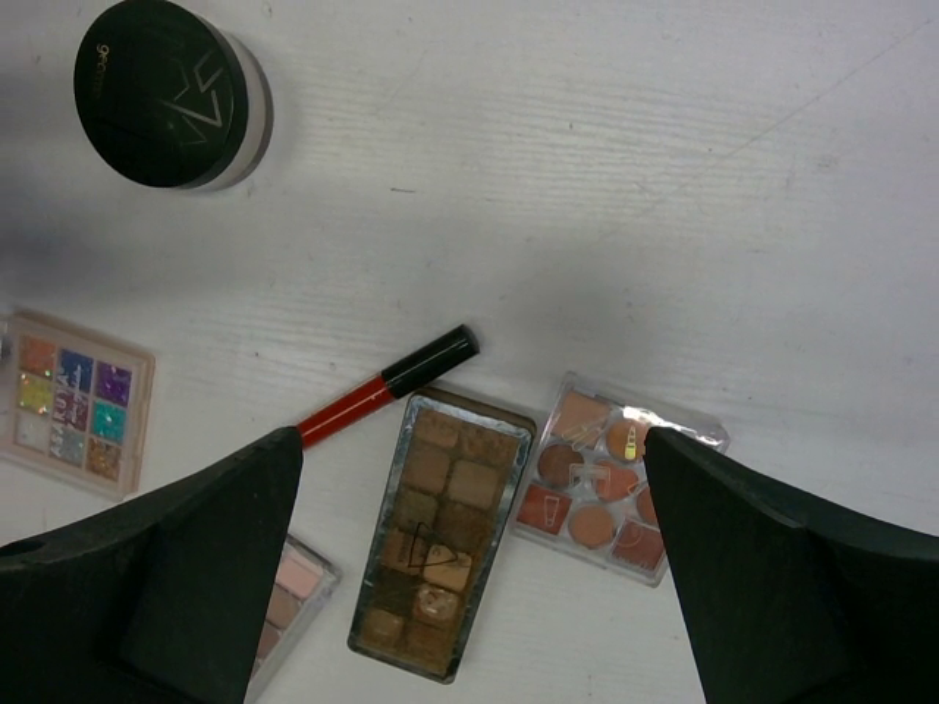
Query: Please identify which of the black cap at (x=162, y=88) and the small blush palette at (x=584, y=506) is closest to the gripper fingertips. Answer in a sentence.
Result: Of the black cap at (x=162, y=88) and the small blush palette at (x=584, y=506), the manipulator's fingertips sit nearer to the small blush palette.
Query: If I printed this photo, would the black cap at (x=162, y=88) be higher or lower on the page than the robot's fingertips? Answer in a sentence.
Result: In the photo, the black cap at (x=162, y=88) appears higher than the robot's fingertips.
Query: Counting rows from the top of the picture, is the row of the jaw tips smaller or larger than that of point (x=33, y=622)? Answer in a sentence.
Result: The row number is smaller for the jaw tips.
